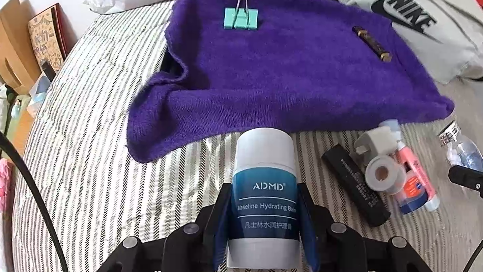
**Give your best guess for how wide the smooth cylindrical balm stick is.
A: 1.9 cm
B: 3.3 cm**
B

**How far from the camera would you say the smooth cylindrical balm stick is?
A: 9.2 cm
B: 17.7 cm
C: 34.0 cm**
A

